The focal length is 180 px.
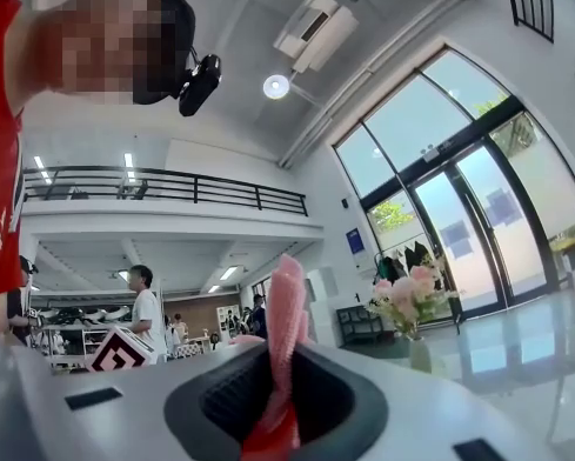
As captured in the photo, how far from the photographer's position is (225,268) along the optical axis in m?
4.413

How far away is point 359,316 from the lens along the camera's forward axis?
290.7 centimetres

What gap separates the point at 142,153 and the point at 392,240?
21.999 ft

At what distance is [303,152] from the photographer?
180.83 inches

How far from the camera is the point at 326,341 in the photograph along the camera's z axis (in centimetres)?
315.5

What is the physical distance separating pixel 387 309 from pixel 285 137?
582.9cm

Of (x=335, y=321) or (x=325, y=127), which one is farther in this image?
(x=325, y=127)

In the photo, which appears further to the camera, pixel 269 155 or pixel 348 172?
pixel 269 155

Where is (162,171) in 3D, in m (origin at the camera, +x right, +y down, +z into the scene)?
(-2.247, -1.137, 2.788)

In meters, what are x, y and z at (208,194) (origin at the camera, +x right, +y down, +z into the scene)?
(-1.486, -0.704, 3.188)

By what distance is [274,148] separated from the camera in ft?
16.742

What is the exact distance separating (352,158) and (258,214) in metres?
2.585

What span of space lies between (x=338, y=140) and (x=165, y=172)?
3.924 meters

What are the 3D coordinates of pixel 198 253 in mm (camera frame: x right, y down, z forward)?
(-1969, 475, 3605)

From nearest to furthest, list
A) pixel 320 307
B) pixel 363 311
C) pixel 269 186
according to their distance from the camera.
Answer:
pixel 363 311 → pixel 320 307 → pixel 269 186

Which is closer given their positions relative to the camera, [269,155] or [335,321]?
[335,321]

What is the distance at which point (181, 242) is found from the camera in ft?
10.082

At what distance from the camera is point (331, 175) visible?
398.7 cm

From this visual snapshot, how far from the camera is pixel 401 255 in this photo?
2.572m

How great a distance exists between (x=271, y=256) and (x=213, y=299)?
2721 millimetres

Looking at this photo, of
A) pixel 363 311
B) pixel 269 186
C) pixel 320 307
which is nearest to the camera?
pixel 363 311

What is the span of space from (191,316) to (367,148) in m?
6.986

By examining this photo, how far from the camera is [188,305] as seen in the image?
5.188 metres
